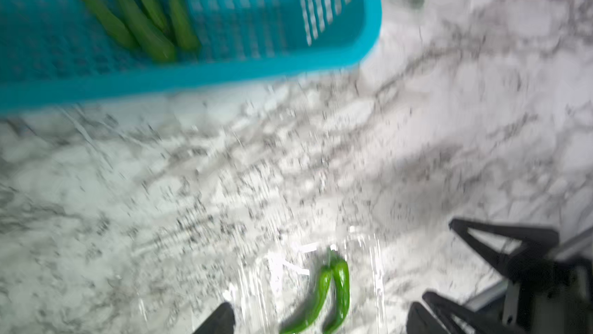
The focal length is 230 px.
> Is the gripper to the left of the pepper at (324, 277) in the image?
Yes.
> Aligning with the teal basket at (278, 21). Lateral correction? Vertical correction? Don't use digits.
Four centimetres to the left; twelve centimetres up.
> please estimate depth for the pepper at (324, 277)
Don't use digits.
Twenty-seven centimetres.
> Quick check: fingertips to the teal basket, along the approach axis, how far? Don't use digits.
Twenty-two centimetres.
